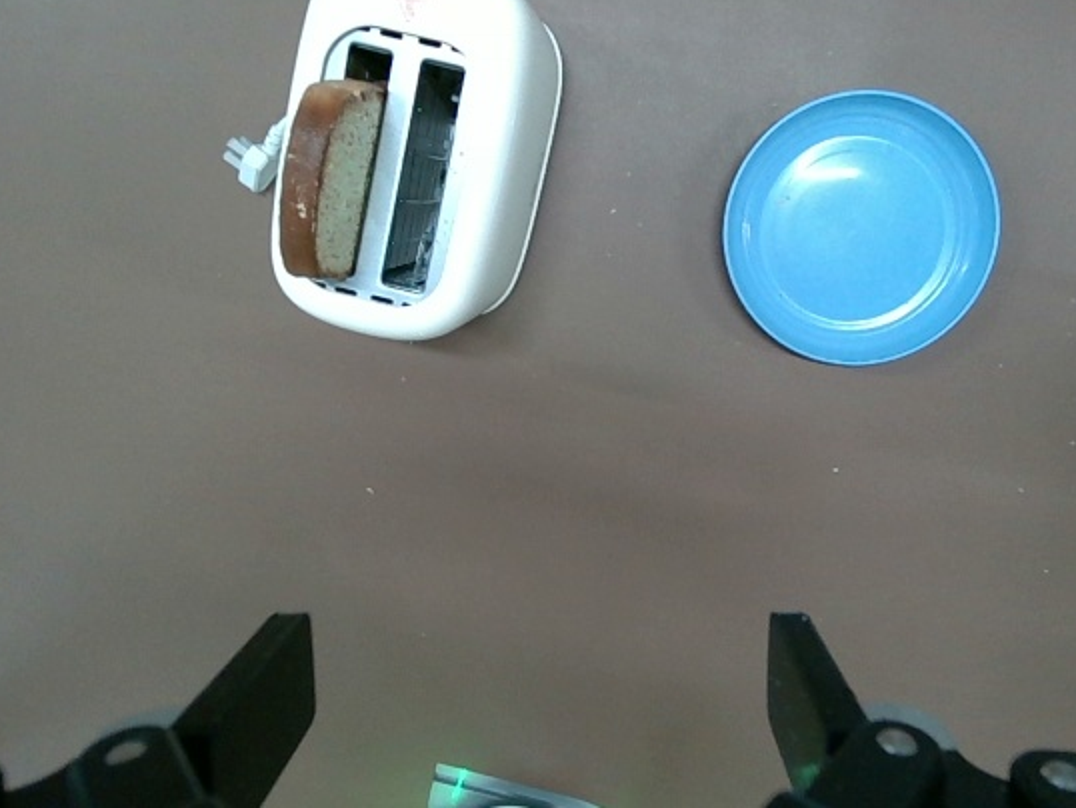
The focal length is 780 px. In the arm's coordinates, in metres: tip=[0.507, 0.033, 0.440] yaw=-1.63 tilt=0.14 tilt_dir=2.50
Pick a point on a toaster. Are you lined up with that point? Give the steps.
Toaster: pixel (415, 17)
Spot straight below the gripper: (622, 301)
Error right in the picture ≈ -0.103 m
Error up in the picture ≈ 0.182 m
Picture right, in the arm's axes = (cos(yaw), sin(yaw)) = (cos(-1.63), sin(-1.63)) = (-0.059, -0.998)
Picture up, in the arm's axes = (-sin(yaw), cos(yaw)) = (0.998, -0.059)
Move = error right × picture right + error up × picture up = -0.103 × (-0.059, -0.998) + 0.182 × (0.998, -0.059) = (0.188, 0.092) m
Goal = tip + move = (0.507, 0.033) + (0.188, 0.092) = (0.695, 0.125) m
Distance to move = √(0.188² + 0.092²) = 0.209 m
Lined up (within 0.02 m)? 0.209 ≥ 0.02, so no
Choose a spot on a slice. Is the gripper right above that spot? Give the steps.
Slice: pixel (335, 133)
Spot straight below the gripper: (622, 301)
Error right in the picture ≈ -0.129 m
Error up in the picture ≈ 0.119 m
Picture right, in the arm's axes = (cos(yaw), sin(yaw)) = (cos(-1.63), sin(-1.63)) = (-0.059, -0.998)
Picture up, in the arm's axes = (-sin(yaw), cos(yaw)) = (0.998, -0.059)
Move = error right × picture right + error up × picture up = -0.129 × (-0.059, -0.998) + 0.119 × (0.998, -0.059) = (0.126, 0.122) m
Goal = tip + move = (0.507, 0.033) + (0.126, 0.122) = (0.633, 0.155) m
Distance to move = √(0.126² + 0.122²) = 0.175 m
Lined up (within 0.02 m)? 0.175 ≥ 0.02, so no
